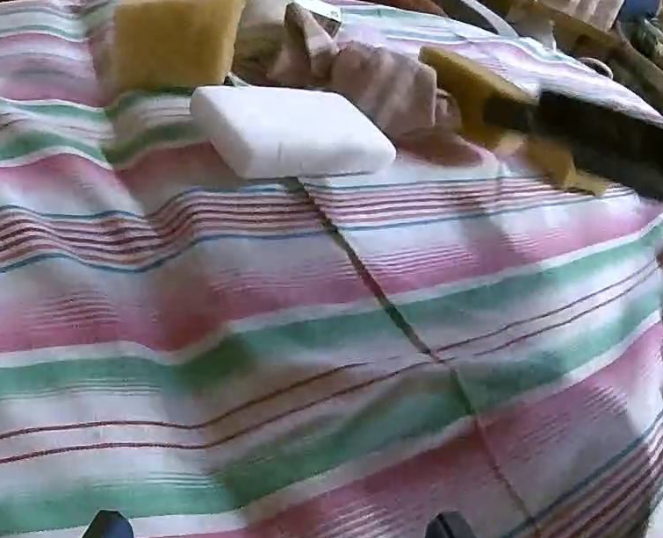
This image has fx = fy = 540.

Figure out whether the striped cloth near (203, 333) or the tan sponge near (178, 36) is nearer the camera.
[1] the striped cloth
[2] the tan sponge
1
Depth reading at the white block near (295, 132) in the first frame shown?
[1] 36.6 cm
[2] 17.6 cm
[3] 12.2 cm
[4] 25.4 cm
4
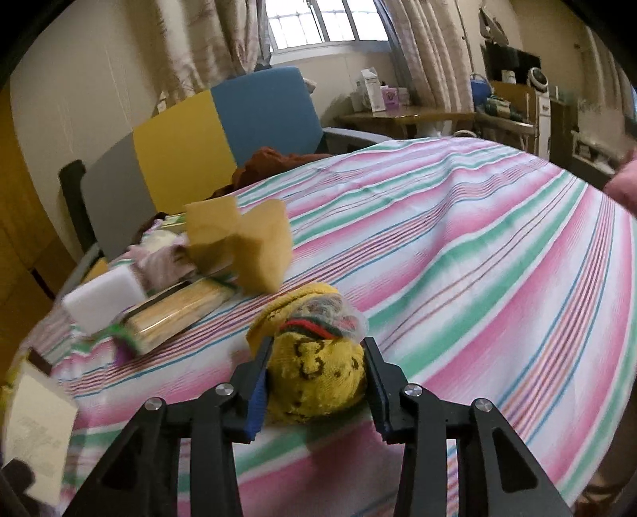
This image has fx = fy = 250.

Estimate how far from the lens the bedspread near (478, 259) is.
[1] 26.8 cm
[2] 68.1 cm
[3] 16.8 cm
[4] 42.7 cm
3
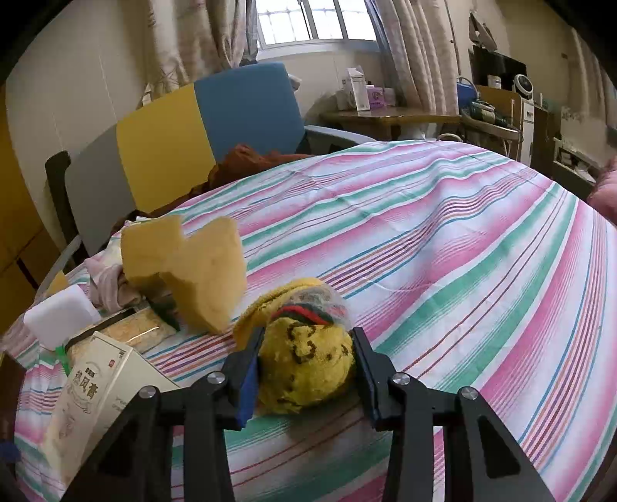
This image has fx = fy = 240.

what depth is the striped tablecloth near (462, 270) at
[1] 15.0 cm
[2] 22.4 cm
1
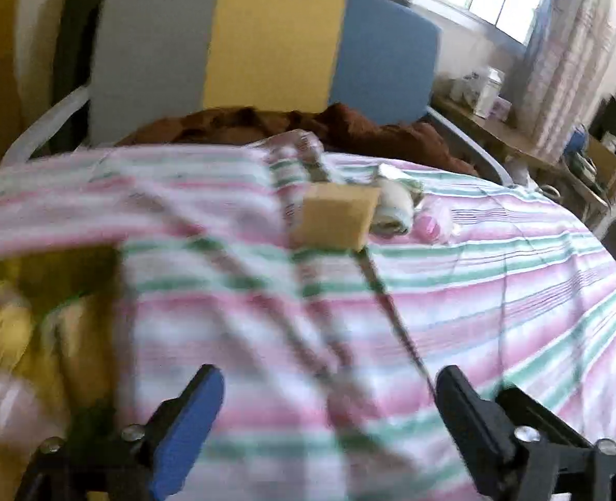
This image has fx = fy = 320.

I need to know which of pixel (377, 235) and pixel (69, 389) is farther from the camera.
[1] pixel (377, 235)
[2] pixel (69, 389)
1
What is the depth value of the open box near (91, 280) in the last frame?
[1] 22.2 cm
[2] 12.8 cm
1
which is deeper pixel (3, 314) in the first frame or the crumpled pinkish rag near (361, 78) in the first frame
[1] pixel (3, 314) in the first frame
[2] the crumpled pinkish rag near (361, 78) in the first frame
2
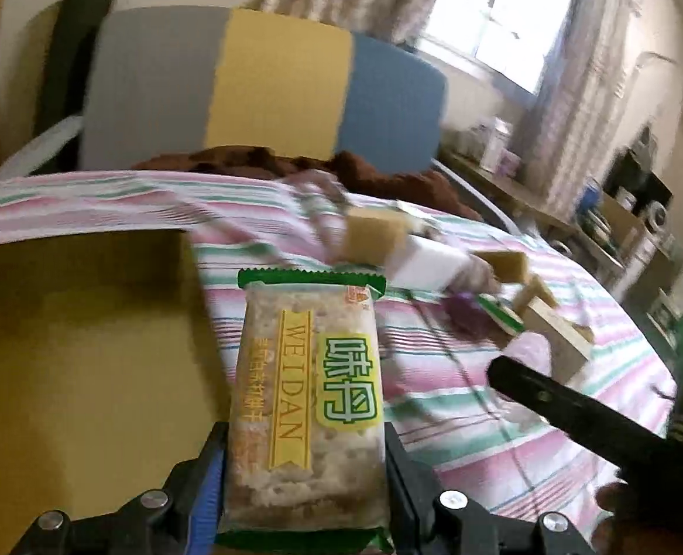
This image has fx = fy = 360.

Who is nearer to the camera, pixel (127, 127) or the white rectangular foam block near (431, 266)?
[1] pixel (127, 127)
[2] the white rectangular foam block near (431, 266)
2
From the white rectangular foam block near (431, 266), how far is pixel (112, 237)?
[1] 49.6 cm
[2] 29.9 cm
2
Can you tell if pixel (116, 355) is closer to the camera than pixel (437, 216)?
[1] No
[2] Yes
2
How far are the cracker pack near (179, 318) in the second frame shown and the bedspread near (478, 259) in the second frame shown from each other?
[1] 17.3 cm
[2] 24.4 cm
2
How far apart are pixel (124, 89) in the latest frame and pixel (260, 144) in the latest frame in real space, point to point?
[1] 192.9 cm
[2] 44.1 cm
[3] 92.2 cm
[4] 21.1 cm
2
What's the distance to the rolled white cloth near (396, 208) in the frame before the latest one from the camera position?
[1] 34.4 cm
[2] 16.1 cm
1
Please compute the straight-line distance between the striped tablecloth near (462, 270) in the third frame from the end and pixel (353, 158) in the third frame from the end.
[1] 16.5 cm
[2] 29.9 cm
2
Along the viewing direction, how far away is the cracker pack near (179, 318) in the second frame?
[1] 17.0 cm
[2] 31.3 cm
1
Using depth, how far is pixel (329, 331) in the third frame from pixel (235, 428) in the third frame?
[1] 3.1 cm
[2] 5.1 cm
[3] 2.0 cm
2
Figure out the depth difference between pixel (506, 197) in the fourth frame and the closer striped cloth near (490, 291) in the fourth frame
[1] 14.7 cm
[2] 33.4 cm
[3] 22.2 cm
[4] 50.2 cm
3
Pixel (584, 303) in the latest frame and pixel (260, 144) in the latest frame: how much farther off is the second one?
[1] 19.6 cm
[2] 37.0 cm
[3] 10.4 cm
2
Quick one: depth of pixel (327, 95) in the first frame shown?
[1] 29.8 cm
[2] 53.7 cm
1
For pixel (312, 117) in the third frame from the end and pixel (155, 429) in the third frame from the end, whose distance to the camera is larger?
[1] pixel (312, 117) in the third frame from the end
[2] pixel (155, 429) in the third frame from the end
1
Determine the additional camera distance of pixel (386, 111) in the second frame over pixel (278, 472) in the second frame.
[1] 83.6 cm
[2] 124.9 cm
1
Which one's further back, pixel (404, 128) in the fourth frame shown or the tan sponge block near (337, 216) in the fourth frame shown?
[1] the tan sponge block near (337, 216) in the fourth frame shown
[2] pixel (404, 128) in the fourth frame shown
2
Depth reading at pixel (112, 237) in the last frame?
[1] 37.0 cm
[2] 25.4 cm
2
